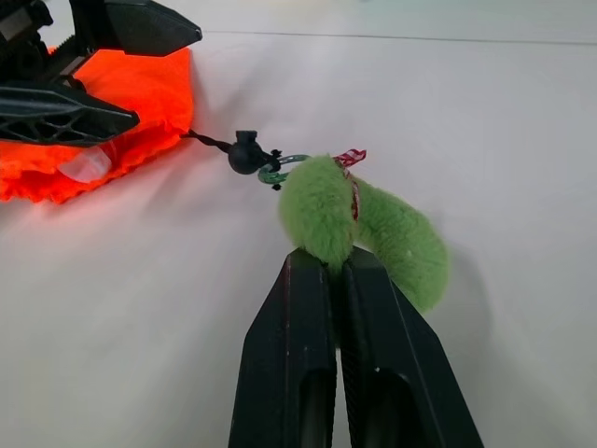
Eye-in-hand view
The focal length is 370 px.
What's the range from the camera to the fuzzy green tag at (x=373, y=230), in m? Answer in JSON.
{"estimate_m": 0.106}
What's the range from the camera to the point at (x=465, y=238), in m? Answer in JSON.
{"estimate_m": 0.163}
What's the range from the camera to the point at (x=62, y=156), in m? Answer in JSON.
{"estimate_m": 0.214}
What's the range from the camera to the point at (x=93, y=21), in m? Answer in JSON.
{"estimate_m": 0.188}
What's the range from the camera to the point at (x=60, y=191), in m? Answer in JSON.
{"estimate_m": 0.232}
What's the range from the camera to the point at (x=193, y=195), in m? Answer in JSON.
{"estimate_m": 0.219}
